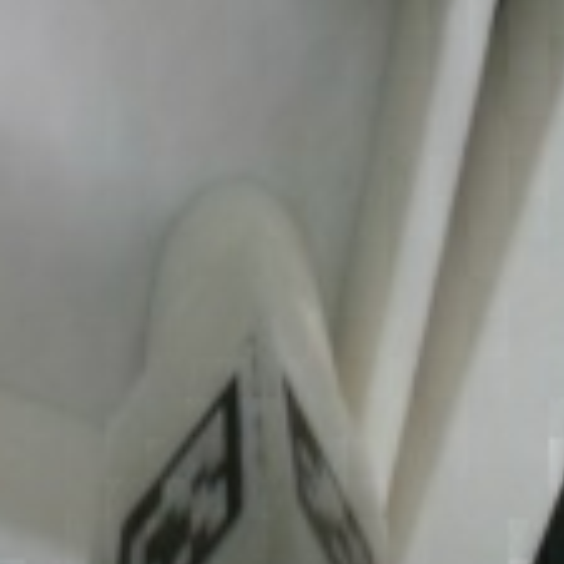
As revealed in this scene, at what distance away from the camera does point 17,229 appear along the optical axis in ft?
0.470

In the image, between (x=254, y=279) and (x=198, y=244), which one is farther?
(x=198, y=244)

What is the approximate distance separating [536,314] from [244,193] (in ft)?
0.165

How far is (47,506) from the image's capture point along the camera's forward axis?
0.456 ft

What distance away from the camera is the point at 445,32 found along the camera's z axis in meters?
0.117

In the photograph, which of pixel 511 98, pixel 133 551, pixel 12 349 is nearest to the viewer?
pixel 133 551

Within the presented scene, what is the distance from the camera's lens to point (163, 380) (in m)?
0.100

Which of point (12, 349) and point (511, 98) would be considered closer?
point (511, 98)

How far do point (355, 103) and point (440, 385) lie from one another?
0.033 meters

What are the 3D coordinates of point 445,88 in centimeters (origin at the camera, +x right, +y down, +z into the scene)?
(2.4, -1.6, 11.9)

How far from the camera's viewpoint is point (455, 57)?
0.118 m

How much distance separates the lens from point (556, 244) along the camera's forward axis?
0.125 metres

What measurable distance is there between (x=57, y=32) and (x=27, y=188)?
17 mm

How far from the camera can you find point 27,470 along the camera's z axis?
0.465 feet

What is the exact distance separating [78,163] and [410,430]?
0.064m

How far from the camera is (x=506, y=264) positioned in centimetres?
12.6

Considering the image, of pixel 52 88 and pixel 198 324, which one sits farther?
pixel 52 88

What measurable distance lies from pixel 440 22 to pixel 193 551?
6.0 cm

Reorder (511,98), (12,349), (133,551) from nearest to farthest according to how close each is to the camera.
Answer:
(133,551) < (511,98) < (12,349)

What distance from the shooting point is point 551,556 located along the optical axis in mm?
172

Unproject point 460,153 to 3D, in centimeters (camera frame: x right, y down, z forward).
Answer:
(2.7, -1.1, 12.3)

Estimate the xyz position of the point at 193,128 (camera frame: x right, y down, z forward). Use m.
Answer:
(-0.016, -0.016, 0.142)

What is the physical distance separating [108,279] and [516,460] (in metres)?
0.074
